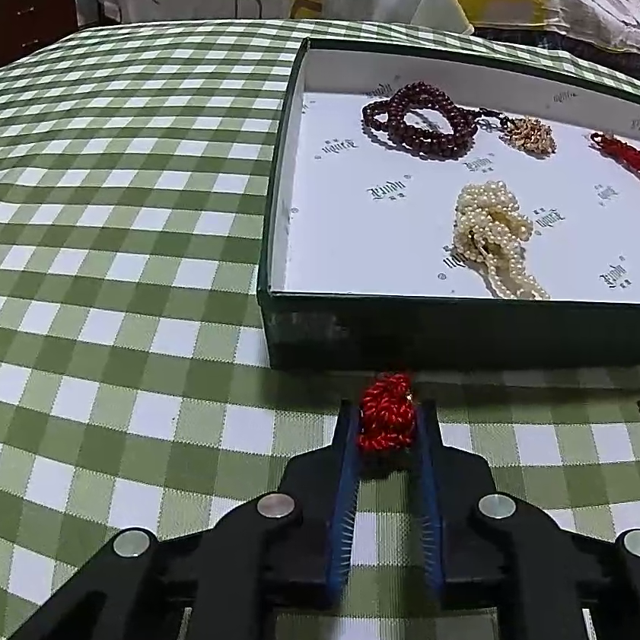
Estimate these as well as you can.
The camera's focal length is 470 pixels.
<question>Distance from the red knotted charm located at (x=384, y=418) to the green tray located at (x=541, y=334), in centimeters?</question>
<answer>Roughly 5.4 cm</answer>
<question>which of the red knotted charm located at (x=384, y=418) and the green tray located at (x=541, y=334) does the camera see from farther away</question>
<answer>The green tray</answer>
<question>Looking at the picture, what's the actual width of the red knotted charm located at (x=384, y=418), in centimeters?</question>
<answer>Roughly 1.4 cm</answer>
